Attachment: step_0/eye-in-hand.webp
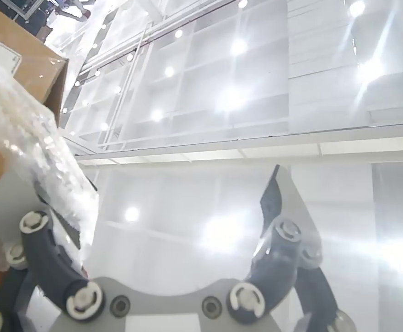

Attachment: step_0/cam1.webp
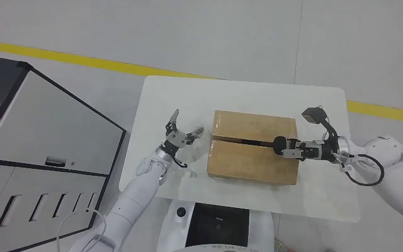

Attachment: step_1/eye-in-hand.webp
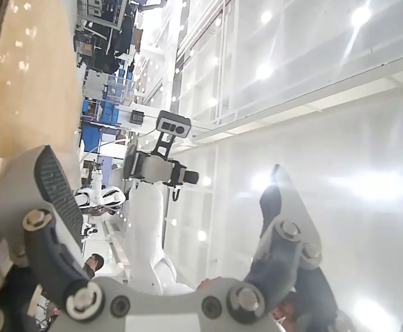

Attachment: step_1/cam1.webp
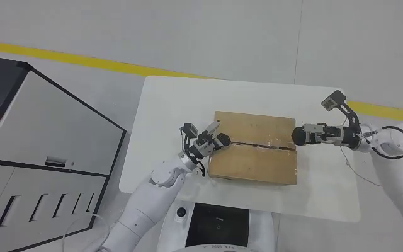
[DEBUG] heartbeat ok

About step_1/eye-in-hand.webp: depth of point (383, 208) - 5.1 meters
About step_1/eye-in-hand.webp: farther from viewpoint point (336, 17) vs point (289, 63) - Point (289, 63)
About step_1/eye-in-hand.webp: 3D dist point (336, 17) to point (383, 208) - 4.6 meters
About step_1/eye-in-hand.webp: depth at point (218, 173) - 8.1 meters
